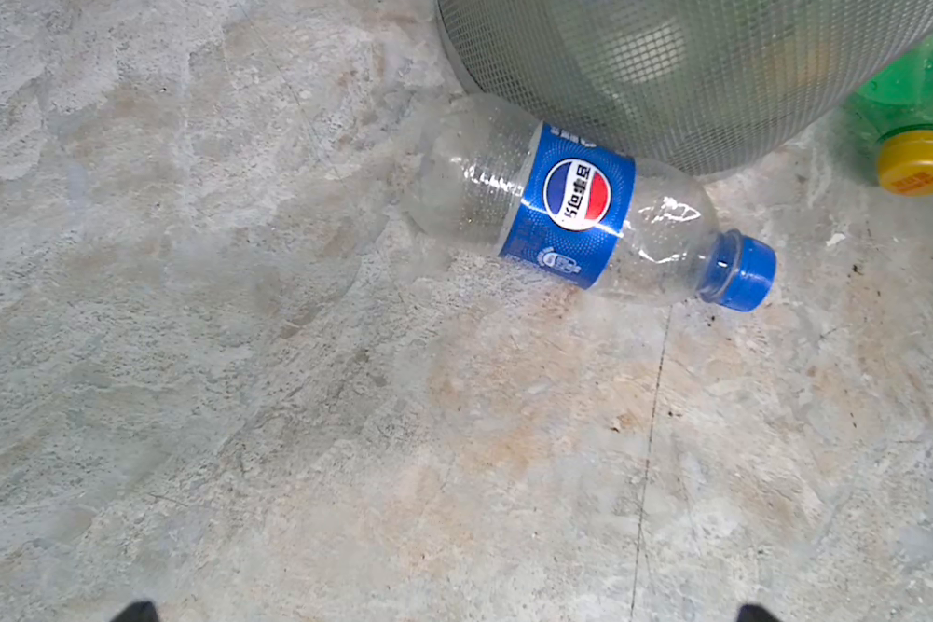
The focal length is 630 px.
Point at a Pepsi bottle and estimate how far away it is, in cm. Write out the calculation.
Pixel: (524, 194)
Edges: (425, 152), (773, 276)
Span in pixels = sqrt((773 - 425)^2 + (276 - 152)^2) = 369 px
True span: about 15.3 cm
Distance = focal length * true span / span in pixels = 630 * 15.3 / 369 = 26.1 cm
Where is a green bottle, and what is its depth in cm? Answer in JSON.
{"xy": [915, 101], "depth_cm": 29.4}
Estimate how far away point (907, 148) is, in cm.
28.5
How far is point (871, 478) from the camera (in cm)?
28.0
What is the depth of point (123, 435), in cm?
26.3
